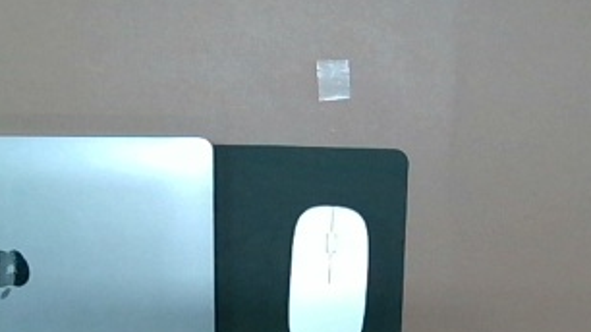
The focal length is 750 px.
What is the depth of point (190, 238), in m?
0.569
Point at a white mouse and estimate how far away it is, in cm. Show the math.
Position in the image: (331, 234)
Edges: (290, 277), (365, 281)
Size in the image = sqrt((365 - 290)**2 + (281 - 277)**2) = 75 px
True size ~ 5.9 cm
Depth = focal length * true size / size in the image = 750 * 5.9 / 75 = 59.0 cm
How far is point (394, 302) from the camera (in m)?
0.588
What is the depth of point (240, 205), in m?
0.574
